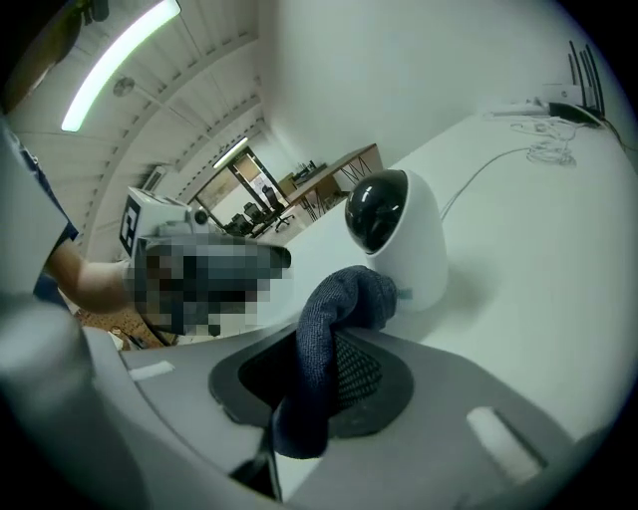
Is the gap between the camera and the dark blue cloth near (344, 300) smaller than 7 cm? Reply YES or NO.
Answer:
NO.
Is the gap between the camera and the point at (346, 331) smaller than 16 cm? Reply YES or NO.
Answer:
YES.
Is the gap between the camera and the point at (443, 272) smaller than 4 cm? Reply YES or NO.
Answer:
NO.
Is the gap between the camera and the point at (320, 110) smaller than 100 cm? Reply YES or NO.
Answer:
NO.
Is the gap between the camera and the point at (268, 319) smaller than 50 cm? Reply YES or NO.
Answer:
YES.
Is the gap between the camera and the point at (305, 373) smaller than 4 cm? Reply YES or NO.
Answer:
NO.
how far apart the point at (346, 331) and the dark blue cloth near (344, 300)
Answer:
About 1.9 cm.
